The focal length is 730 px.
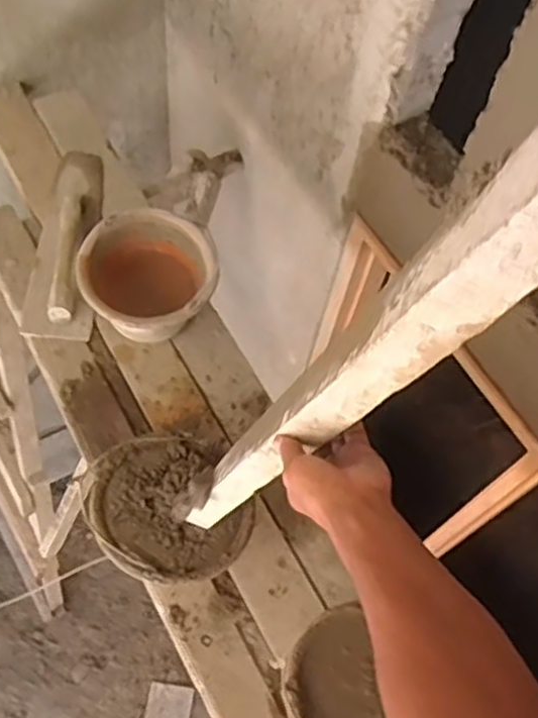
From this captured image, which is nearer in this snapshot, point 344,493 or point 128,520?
point 344,493

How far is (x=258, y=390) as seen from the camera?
1.445m

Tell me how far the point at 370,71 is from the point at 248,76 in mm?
529

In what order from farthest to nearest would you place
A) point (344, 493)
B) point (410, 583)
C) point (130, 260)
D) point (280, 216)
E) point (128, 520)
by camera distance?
1. point (280, 216)
2. point (130, 260)
3. point (128, 520)
4. point (344, 493)
5. point (410, 583)

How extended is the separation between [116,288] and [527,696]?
115.5 cm

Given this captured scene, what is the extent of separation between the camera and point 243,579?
1.254m

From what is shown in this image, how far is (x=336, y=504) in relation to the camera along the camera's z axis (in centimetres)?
54.7

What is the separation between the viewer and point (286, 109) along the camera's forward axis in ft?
5.223

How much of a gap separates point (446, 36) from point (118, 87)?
1.115 metres

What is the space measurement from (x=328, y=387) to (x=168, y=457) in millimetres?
697

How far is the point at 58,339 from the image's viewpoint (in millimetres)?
1473

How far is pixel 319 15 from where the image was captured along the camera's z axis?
4.475ft

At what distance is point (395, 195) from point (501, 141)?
0.314 metres

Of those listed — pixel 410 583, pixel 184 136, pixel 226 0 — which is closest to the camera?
pixel 410 583

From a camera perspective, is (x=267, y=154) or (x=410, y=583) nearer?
(x=410, y=583)

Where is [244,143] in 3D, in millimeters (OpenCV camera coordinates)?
(-61, -526, 1828)

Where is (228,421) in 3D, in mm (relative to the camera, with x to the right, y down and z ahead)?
(-79, 122, 1410)

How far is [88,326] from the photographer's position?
1.482 meters

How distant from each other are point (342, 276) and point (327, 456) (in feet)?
3.365

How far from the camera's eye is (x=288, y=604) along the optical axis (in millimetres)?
1247

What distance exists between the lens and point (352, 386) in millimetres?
510

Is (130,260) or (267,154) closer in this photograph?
(130,260)

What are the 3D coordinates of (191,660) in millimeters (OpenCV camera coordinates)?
(-130, 504, 1183)
